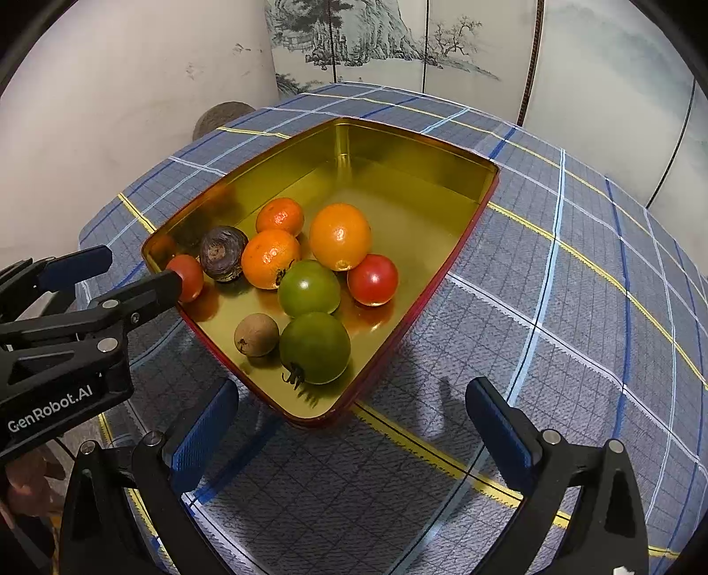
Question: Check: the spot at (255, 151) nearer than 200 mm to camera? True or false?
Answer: false

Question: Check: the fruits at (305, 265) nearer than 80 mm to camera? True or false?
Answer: false

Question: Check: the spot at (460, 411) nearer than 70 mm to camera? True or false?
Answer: false

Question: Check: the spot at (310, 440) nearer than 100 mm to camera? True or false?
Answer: false

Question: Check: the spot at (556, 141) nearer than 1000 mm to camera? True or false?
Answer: true

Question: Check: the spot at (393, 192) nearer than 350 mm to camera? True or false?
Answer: true

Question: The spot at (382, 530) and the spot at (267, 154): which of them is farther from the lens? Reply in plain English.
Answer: Between the spot at (382, 530) and the spot at (267, 154), the one lying at greater depth is the spot at (267, 154).

